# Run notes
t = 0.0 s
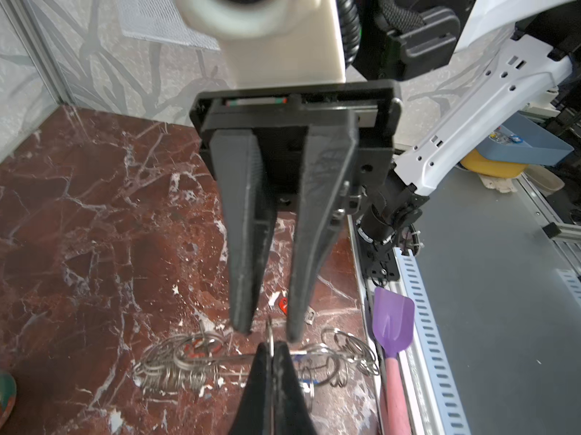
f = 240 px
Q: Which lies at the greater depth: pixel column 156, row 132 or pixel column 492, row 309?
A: pixel column 156, row 132
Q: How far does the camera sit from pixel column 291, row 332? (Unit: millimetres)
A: 91
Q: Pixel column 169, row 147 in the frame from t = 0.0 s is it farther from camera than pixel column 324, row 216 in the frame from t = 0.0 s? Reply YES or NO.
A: YES
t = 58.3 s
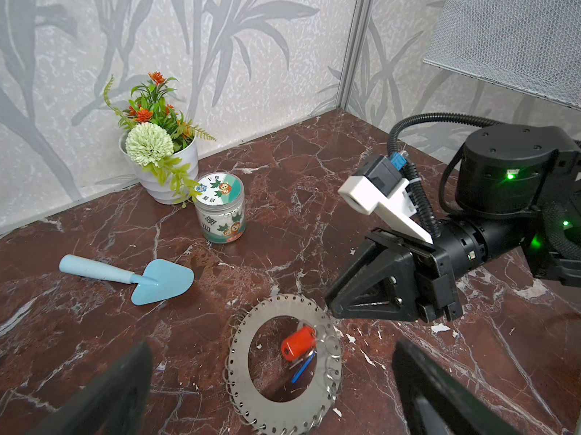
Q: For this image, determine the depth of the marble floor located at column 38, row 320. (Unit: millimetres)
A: 315
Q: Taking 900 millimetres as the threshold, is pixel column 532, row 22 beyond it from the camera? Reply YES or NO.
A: NO
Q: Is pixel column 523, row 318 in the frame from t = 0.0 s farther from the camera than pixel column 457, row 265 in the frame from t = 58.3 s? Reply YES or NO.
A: YES
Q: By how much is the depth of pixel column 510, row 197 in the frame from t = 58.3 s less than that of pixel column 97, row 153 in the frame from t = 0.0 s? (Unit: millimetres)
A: 286
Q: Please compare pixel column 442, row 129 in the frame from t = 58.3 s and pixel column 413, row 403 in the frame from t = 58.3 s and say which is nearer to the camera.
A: pixel column 413, row 403 in the frame from t = 58.3 s
